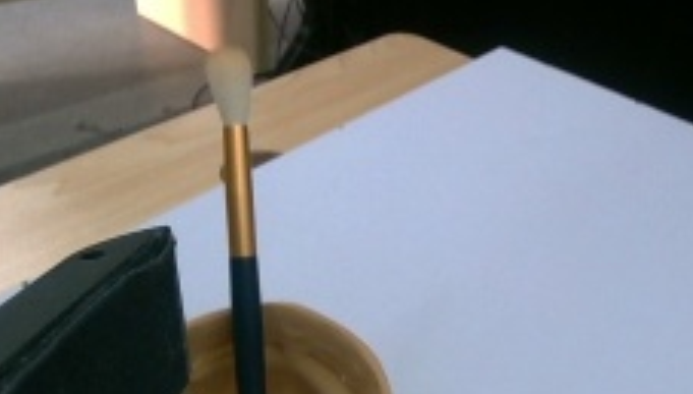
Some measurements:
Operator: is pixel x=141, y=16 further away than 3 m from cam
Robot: Nope.
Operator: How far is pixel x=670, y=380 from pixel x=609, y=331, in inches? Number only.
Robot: 1.4
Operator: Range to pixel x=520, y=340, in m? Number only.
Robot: 0.286
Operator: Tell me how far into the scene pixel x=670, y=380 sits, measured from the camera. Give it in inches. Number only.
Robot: 10.6
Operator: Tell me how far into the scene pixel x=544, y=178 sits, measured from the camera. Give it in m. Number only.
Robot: 0.392
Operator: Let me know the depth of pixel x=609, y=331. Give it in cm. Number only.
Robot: 29.1
